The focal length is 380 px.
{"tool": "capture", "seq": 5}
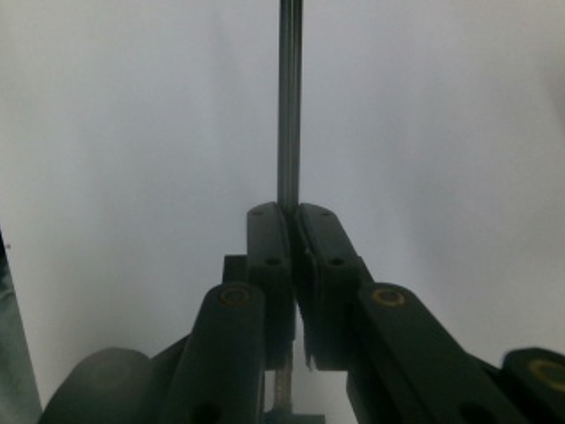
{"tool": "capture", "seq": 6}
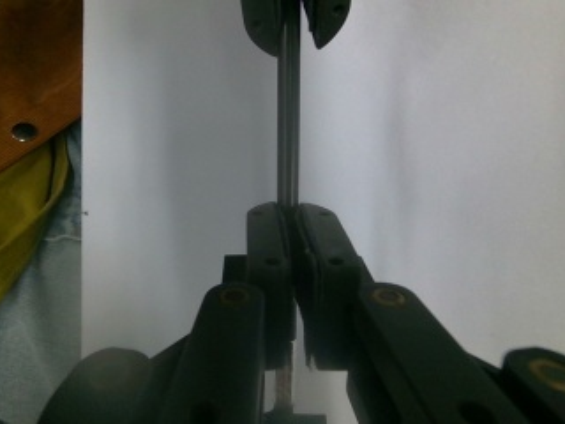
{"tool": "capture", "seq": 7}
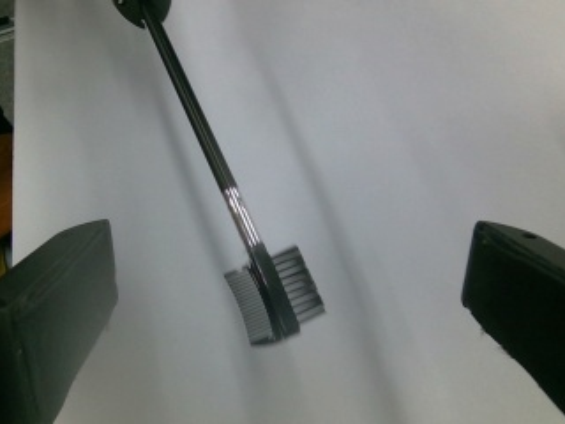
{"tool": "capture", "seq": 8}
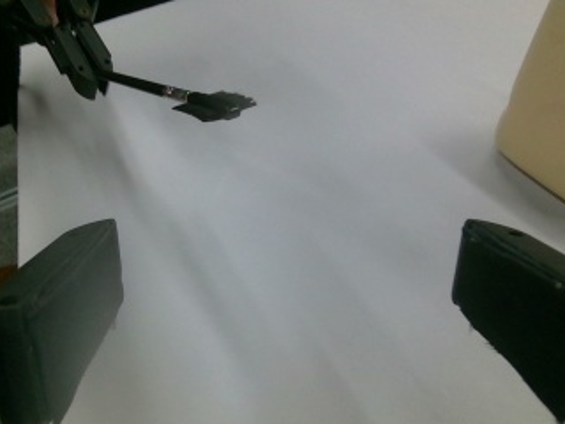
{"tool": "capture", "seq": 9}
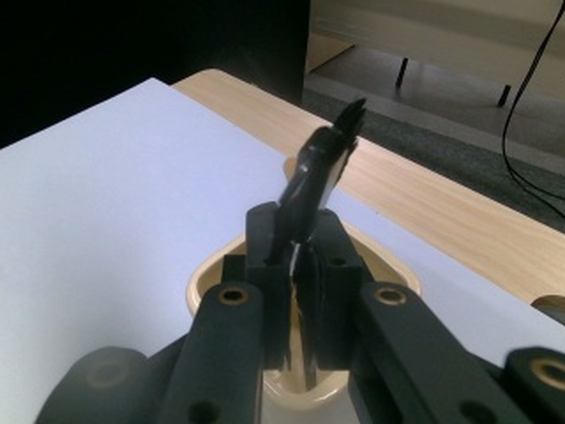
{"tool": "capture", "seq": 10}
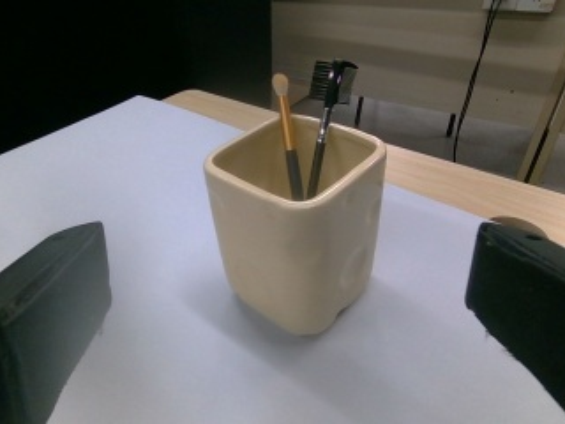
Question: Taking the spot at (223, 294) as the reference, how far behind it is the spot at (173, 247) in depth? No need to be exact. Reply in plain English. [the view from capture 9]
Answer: 251 mm farther.

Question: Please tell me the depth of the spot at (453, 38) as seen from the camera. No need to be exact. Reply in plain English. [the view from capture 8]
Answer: I'd estimate 353 mm.

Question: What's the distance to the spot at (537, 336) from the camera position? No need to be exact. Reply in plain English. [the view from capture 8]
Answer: 75 mm, roughly.

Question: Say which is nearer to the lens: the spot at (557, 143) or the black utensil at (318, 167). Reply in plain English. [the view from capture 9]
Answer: The nearer one is the black utensil at (318, 167).

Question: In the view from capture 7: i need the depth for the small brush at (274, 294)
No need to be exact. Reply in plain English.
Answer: Roughly 112 mm.

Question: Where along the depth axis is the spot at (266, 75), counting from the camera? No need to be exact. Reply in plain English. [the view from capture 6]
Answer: About 165 mm from the camera.

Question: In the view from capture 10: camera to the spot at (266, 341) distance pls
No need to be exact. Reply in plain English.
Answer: Roughly 245 mm from the viewpoint.

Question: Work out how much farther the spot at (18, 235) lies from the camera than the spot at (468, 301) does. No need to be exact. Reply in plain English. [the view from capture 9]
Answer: That's about 65 mm.

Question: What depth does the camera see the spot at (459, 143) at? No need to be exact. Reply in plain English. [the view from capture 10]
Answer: Roughly 1666 mm.

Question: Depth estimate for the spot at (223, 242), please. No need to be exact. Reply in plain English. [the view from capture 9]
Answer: About 324 mm from the camera.

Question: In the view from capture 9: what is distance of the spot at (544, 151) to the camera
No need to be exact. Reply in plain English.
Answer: I'd say 1379 mm.

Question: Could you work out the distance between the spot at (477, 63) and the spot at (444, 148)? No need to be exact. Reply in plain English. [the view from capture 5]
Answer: 45 mm or so.

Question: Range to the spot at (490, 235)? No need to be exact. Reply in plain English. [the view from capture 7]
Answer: I'd estimate 88 mm.

